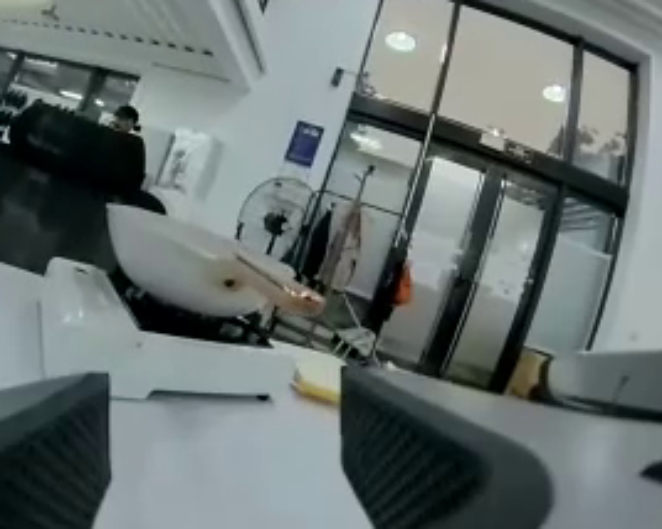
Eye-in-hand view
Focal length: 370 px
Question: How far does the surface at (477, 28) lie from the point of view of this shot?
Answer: 4.07 m.

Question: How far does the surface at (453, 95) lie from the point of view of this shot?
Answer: 4.05 m.

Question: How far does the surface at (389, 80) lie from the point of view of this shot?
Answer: 3.99 m.

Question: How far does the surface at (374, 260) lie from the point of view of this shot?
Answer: 4.02 m.

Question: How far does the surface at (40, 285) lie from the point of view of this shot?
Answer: 0.55 m.

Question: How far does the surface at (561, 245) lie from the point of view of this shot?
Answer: 4.19 m.

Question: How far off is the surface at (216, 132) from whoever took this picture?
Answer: 3.67 m.

